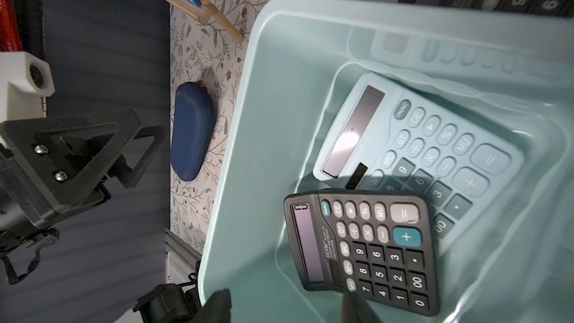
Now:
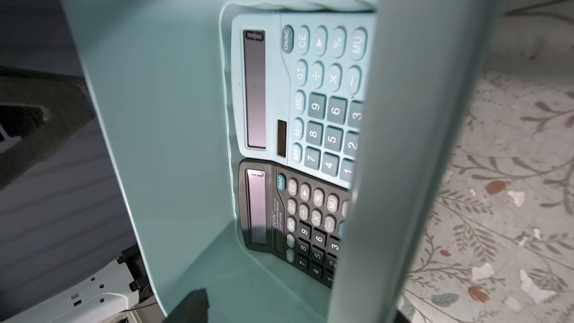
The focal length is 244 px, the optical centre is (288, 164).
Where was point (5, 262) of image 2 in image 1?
[18, 314]
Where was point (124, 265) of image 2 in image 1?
[138, 313]
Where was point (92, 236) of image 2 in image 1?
[102, 298]
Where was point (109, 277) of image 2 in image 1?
[126, 319]
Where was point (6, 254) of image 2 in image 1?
[22, 305]
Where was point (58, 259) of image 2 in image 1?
[64, 319]
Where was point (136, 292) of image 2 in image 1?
out of view
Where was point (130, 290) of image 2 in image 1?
out of view
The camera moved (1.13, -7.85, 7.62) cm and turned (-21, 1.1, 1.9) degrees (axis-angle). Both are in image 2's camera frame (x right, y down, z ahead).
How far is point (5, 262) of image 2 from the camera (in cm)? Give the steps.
In image 1: (18, 314)
Lens distortion: small, but non-square pixels can throw off triangulation
Depth ≈ 51.6 cm
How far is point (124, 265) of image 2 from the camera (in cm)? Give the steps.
In image 1: (138, 313)
Lens distortion: small, but non-square pixels can throw off triangulation
Depth ≈ 40.6 cm
